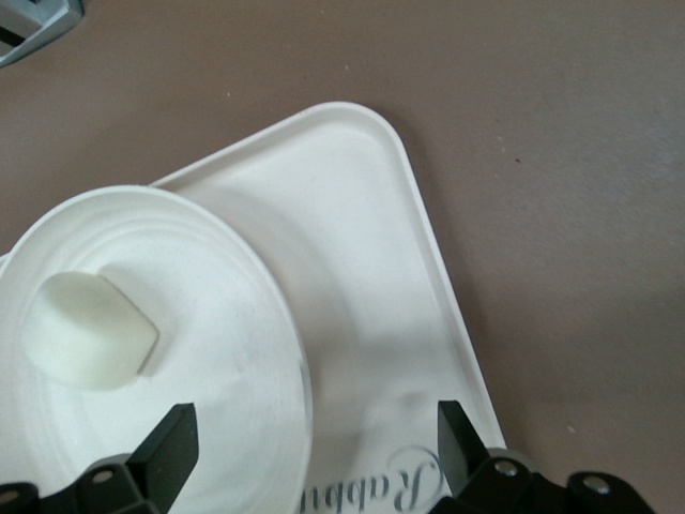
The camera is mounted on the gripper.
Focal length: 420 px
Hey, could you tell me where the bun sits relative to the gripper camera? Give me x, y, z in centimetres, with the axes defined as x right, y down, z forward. (-11.9, 3.4, 19.3)
